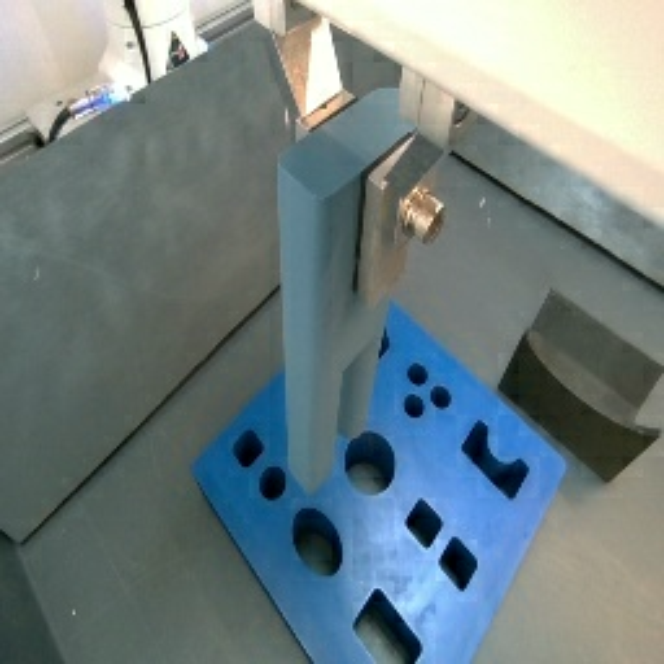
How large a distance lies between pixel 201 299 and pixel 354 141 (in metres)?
0.344

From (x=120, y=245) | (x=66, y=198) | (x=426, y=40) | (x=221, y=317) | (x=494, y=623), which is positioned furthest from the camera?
(x=221, y=317)

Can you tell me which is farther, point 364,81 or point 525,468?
point 364,81

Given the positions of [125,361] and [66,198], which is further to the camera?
[125,361]

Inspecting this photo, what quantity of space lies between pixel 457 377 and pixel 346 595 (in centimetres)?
17.9

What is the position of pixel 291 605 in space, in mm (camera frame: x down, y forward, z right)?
(147, 293, -24)

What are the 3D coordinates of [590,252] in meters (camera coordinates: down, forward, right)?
(-0.080, 0.522, 0.345)

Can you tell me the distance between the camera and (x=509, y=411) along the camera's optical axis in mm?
364

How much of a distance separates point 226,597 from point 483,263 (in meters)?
0.409

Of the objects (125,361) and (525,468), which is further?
(125,361)

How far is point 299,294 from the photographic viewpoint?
144 millimetres

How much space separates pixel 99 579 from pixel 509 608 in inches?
13.73

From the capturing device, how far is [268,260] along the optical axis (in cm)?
48.3

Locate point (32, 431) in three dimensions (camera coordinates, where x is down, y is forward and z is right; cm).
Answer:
(6.5, 35.7, -25.9)

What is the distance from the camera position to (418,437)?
0.354 meters

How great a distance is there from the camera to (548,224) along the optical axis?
1.798 ft

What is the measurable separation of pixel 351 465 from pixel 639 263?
0.414 metres

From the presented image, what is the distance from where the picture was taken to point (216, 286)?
44.8 cm

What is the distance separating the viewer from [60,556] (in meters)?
0.357

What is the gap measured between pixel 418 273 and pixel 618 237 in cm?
25.8

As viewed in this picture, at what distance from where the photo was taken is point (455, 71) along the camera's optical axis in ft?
0.253

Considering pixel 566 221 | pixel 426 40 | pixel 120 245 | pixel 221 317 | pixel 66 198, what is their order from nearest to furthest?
pixel 426 40 → pixel 66 198 → pixel 120 245 → pixel 221 317 → pixel 566 221

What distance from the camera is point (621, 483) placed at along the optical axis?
382 millimetres
